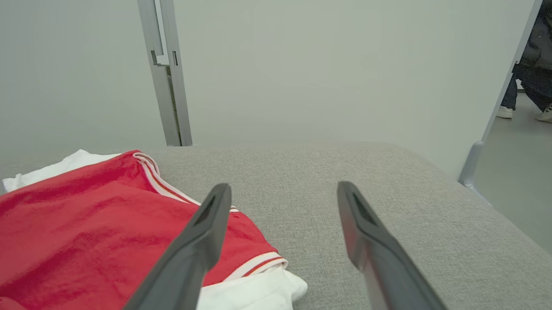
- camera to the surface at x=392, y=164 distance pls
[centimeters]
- 45.6 centimeters.
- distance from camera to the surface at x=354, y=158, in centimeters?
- 46.4 centimeters.
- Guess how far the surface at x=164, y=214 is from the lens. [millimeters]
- 273 millimeters.
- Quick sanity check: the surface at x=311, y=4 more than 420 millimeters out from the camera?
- Yep.
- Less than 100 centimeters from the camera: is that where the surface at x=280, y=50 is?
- Yep.
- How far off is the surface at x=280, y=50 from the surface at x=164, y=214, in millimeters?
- 577 millimeters.
